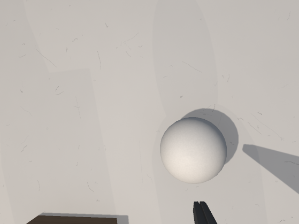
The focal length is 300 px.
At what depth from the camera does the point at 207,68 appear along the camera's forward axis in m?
0.21

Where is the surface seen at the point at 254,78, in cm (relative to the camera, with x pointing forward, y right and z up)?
(20.5, 7.1, 2.3)

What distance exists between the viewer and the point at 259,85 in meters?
0.20

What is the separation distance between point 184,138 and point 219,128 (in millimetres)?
44

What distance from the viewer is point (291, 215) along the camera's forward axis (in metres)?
0.21

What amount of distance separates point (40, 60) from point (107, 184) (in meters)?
0.11

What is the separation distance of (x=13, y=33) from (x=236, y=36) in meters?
0.18

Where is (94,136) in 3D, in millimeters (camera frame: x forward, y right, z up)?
(236, -44, -20)

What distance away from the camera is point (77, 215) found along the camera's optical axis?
24.5 centimetres

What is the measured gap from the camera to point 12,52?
0.25 metres

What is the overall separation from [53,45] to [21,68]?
0.119 feet

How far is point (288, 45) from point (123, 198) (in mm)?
161

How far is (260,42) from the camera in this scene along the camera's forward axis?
0.662 feet

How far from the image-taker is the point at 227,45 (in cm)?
20.7

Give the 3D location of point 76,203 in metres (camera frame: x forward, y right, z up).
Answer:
(0.245, -0.060, -0.075)

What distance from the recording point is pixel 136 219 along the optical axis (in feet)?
0.77

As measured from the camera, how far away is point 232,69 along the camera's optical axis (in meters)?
0.21
